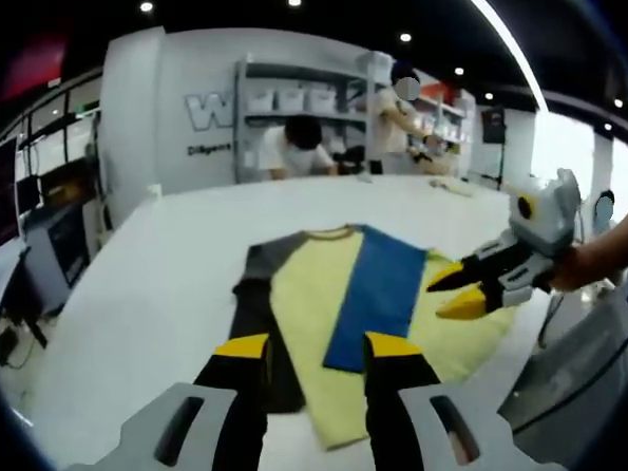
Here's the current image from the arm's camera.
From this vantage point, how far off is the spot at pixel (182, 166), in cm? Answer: 219.4 cm, roughly.
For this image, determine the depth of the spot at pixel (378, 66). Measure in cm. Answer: About 220.1 cm from the camera.
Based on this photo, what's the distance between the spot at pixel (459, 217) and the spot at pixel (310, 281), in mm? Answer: I get 635 mm.
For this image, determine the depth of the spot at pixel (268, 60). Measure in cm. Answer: Approximately 170.9 cm.
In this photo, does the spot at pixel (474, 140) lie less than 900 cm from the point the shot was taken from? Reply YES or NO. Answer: YES
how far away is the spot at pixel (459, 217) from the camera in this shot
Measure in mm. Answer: Its depth is about 680 mm.
